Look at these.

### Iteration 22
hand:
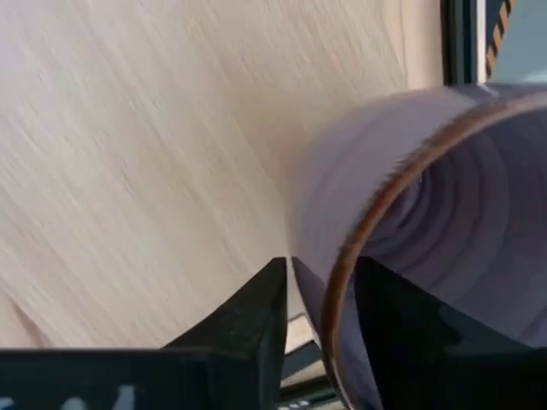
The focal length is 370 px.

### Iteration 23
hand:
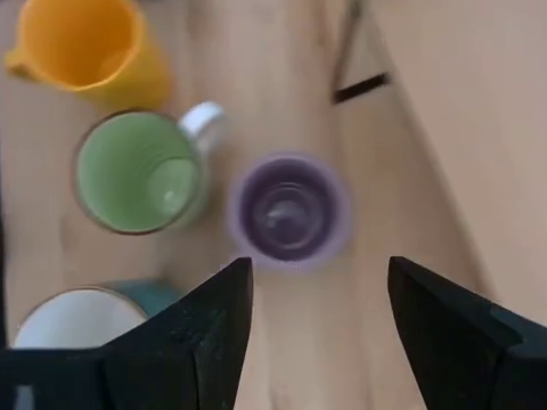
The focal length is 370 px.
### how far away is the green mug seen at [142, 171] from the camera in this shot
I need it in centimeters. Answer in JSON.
{"answer_cm": 32.3}

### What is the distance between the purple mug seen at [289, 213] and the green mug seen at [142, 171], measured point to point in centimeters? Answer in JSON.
{"answer_cm": 13.6}

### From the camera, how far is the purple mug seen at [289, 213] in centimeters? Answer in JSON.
{"answer_cm": 28.6}

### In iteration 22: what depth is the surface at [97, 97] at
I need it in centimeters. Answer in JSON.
{"answer_cm": 14.5}

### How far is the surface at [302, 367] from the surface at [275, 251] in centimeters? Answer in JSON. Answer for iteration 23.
{"answer_cm": 14.7}

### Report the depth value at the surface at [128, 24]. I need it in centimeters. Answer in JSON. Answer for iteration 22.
{"answer_cm": 14.0}

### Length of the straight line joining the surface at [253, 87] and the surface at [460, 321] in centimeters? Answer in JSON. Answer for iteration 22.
{"answer_cm": 12.0}

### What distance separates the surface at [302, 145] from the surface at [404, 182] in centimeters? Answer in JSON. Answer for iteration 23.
{"answer_cm": 10.4}

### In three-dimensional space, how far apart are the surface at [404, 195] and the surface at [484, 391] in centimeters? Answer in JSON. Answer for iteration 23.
{"answer_cm": 30.5}

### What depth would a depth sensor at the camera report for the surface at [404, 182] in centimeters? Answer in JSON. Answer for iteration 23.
{"answer_cm": 35.1}

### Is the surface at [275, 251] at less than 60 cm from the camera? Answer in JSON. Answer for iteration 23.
{"answer": true}

